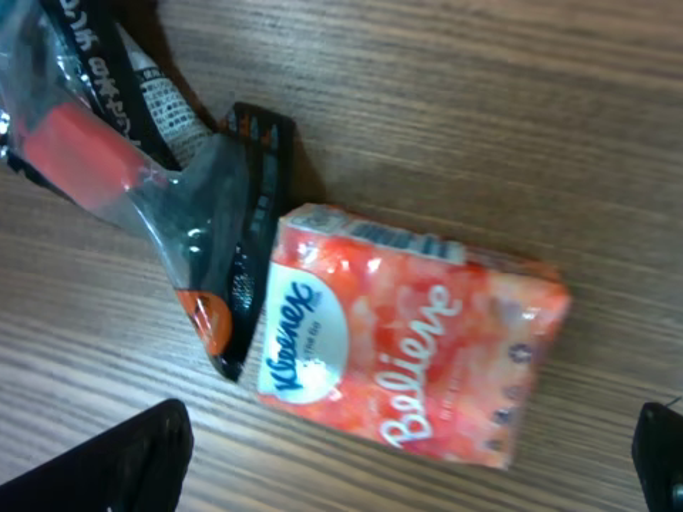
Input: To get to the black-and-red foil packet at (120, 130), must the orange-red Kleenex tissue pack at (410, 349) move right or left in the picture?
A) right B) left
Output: B
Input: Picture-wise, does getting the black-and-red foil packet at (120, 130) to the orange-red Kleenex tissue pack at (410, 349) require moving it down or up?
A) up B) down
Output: B
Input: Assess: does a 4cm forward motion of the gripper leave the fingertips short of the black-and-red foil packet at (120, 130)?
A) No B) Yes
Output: B
